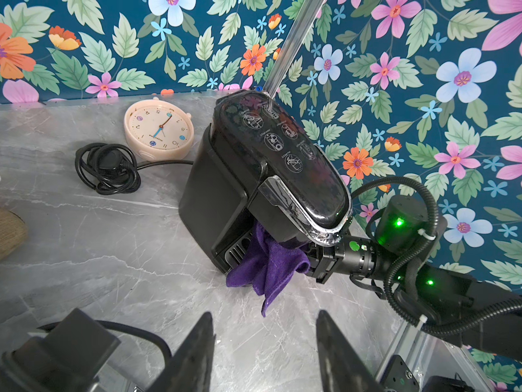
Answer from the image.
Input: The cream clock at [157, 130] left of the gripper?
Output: Yes.
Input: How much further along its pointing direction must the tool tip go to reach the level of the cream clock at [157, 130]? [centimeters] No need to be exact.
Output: 38cm.
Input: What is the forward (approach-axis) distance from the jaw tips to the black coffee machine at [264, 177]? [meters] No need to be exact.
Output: 0.15m.
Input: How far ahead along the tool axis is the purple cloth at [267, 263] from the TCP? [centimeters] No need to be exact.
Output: 17cm.
